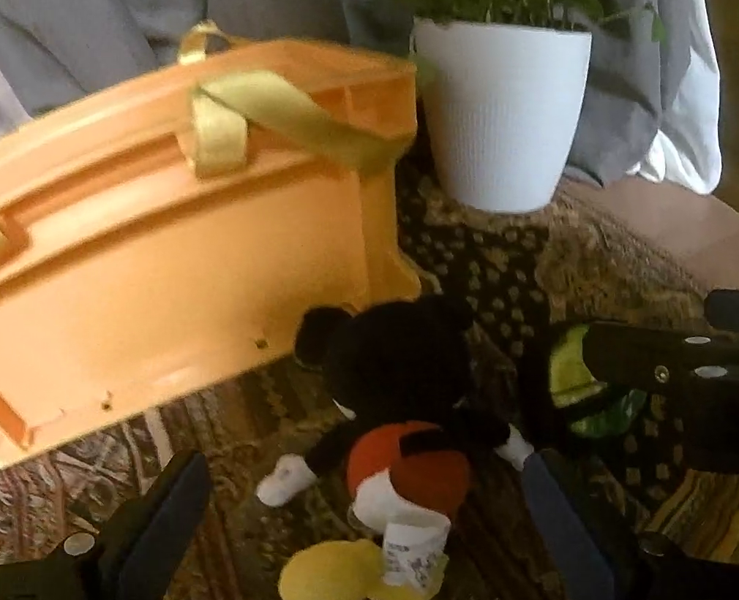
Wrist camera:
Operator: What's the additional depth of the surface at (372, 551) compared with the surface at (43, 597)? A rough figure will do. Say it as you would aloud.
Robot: Eight centimetres.
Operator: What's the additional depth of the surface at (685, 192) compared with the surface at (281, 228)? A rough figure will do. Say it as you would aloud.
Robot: Nineteen centimetres.
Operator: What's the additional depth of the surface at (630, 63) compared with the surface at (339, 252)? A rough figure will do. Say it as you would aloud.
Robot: Nine centimetres.
